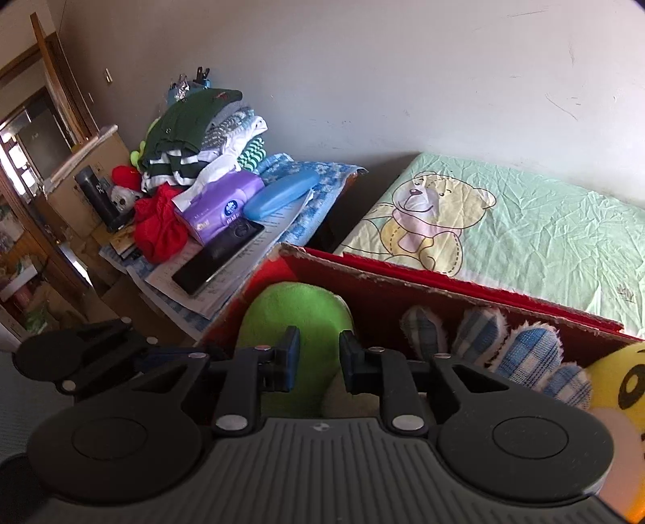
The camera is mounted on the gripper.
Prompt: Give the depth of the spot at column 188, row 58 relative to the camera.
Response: Roughly 68.4 centimeters.

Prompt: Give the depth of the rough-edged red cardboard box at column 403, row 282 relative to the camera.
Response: Roughly 16.7 centimeters.

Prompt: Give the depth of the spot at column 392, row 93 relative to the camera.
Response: Roughly 48.3 centimeters.

